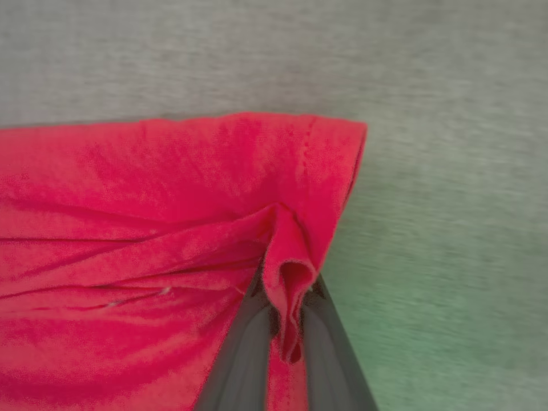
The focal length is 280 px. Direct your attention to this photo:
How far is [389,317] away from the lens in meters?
0.098

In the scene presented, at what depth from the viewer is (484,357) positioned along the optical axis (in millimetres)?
95

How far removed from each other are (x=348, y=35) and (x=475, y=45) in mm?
42

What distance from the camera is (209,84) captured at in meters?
0.096

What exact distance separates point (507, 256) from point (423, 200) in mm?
35

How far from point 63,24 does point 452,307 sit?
171 millimetres

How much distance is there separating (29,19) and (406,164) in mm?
146

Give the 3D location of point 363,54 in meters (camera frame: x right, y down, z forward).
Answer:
(0.030, -0.050, 0.091)

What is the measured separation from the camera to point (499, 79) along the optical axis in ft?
0.286

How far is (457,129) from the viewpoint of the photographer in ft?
0.295

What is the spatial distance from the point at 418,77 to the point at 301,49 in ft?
0.131

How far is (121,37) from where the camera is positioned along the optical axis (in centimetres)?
9.8

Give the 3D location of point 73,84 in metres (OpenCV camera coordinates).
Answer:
(-0.072, -0.044, 0.101)

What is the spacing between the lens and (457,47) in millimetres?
88

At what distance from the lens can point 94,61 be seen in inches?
3.92

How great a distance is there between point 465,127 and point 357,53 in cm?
4.3

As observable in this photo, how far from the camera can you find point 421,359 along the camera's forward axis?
0.098 metres

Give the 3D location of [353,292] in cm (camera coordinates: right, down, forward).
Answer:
(2.8, 3.1, 9.9)
